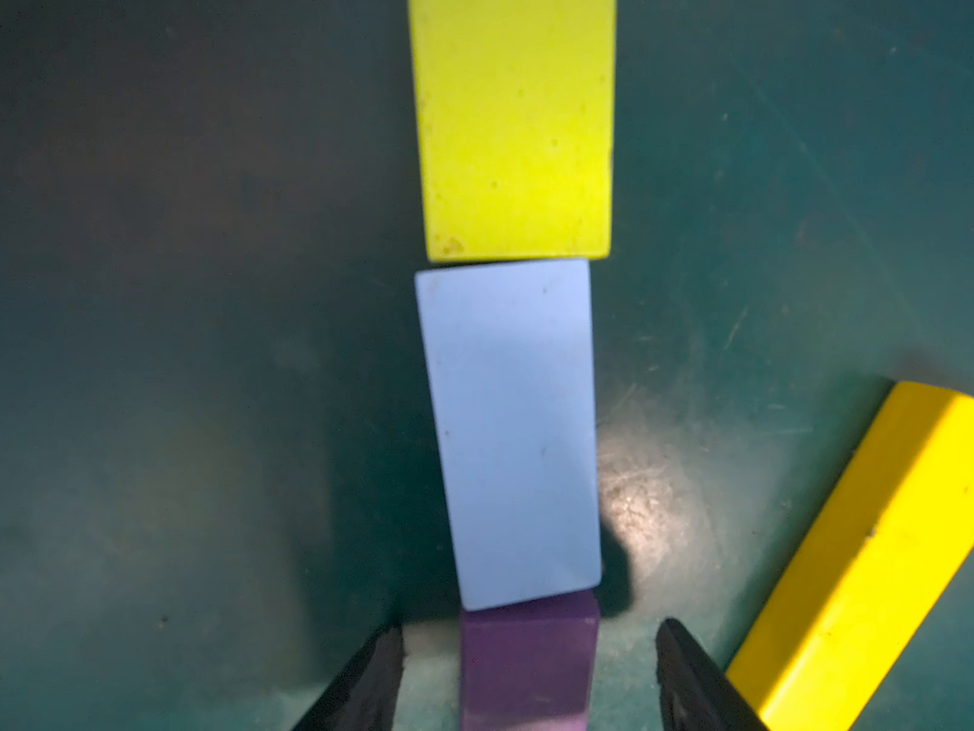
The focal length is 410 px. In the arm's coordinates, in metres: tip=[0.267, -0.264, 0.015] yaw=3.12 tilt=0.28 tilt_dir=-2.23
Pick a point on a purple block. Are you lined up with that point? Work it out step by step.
Purple block: pixel (528, 665)
Where the gripper would land: (528, 621)
Error right in the image ≈ -0.002 m
Error up in the image ≈ 0.001 m
Image right, in the arm's axes = (cos(yaw), sin(yaw)) = (cos(3.12), sin(3.12)) = (-1.000, 0.022)
Image up, in the arm's axes = (-sin(yaw), cos(yaw)) = (-0.022, -1.000)
Move = error right × image right + error up × image up = -0.002 × (-1.000, 0.022) + 0.001 × (-0.022, -1.000) = (0.002, -0.001) m
Target = tip + move = (0.267, -0.264) + (0.002, -0.001) = (0.269, -0.265) m
Length of the move = √(0.002² + (-0.001)²) = 0.002 m
Lined up (within 0.02 m)? 0.002 < 0.02, so yes
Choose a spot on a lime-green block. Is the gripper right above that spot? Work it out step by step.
Lime-green block: pixel (515, 127)
Where the gripper would land: (528, 621)
Error right in the image ≈ -0.004 m
Error up in the image ≈ 0.092 m
Image right, in the arm's axes = (cos(yaw), sin(yaw)) = (cos(3.12), sin(3.12)) = (-1.000, 0.022)
Image up, in the arm's axes = (-sin(yaw), cos(yaw)) = (-0.022, -1.000)
Move = error right × image right + error up × image up = -0.004 × (-1.000, 0.022) + 0.092 × (-0.022, -1.000) = (0.002, -0.092) m
Target = tip + move = (0.267, -0.264) + (0.002, -0.092) = (0.269, -0.356) m
Length of the move = √(0.002² + (-0.092)²) = 0.092 m
Lined up (within 0.02 m)? 0.092 ≥ 0.02, so no
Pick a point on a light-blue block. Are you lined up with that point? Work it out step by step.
Light-blue block: pixel (513, 429)
Where the gripper would land: (528, 621)
Error right in the image ≈ -0.004 m
Error up in the image ≈ 0.047 m
Image right, in the arm's axes = (cos(yaw), sin(yaw)) = (cos(3.12), sin(3.12)) = (-1.000, 0.022)
Image up, in the arm's axes = (-sin(yaw), cos(yaw)) = (-0.022, -1.000)
Move = error right × image right + error up × image up = -0.004 × (-1.000, 0.022) + 0.047 × (-0.022, -1.000) = (0.003, -0.047) m
Target = tip + move = (0.267, -0.264) + (0.003, -0.047) = (0.270, -0.311) m
Length of the move = √(0.003² + (-0.047)²) = 0.047 m
Lined up (within 0.02 m)? 0.047 ≥ 0.02, so no
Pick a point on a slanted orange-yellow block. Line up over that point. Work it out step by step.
Slanted orange-yellow block: pixel (879, 556)
Where the gripper would land: (528, 621)
Error right in the image ≈ 0.082 m
Error up in the image ≈ 0.012 m
Image right, in the arm's axes = (cos(yaw), sin(yaw)) = (cos(3.12), sin(3.12)) = (-1.000, 0.022)
Image up, in the arm's axes = (-sin(yaw), cos(yaw)) = (-0.022, -1.000)
Move = error right × image right + error up × image up = 0.082 × (-1.000, 0.022) + 0.012 × (-0.022, -1.000) = (-0.082, -0.010) m
Target = tip + move = (0.267, -0.264) + (-0.082, -0.010) = (0.185, -0.274) m
Length of the move = √((-0.082)² + (-0.010)²) = 0.083 m
Lined up already (within 0.02 m)? 0.083 ≥ 0.02, so no
